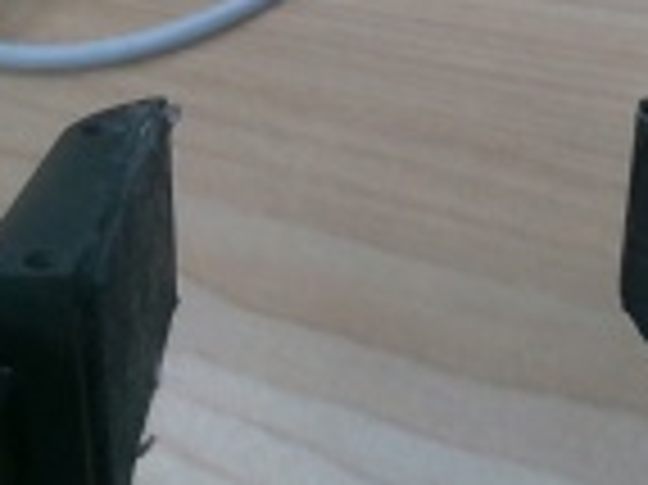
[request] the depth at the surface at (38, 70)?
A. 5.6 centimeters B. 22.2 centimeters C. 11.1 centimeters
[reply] B
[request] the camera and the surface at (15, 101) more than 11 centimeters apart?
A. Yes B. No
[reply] A
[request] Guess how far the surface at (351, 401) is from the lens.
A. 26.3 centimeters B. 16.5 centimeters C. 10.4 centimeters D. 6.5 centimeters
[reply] B
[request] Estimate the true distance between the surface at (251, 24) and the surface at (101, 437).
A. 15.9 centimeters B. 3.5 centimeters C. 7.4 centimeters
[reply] A
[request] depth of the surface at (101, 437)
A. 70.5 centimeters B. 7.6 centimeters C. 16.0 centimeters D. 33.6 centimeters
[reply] B
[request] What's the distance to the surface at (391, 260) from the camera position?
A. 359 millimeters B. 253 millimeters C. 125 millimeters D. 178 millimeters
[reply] D
